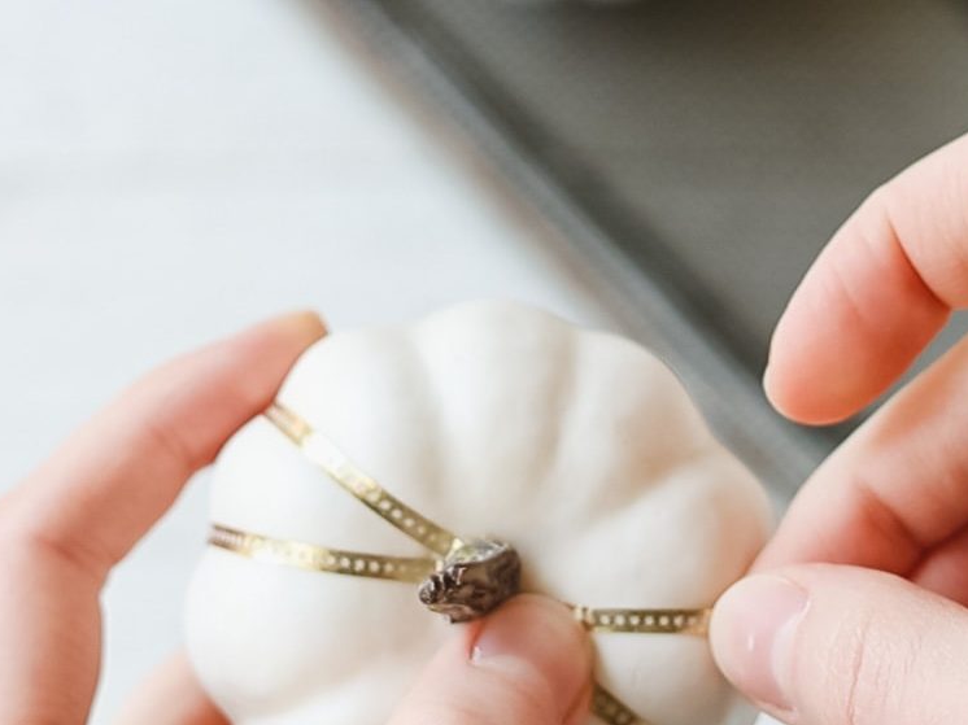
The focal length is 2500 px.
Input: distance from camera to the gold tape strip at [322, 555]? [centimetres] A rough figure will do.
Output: 32 cm
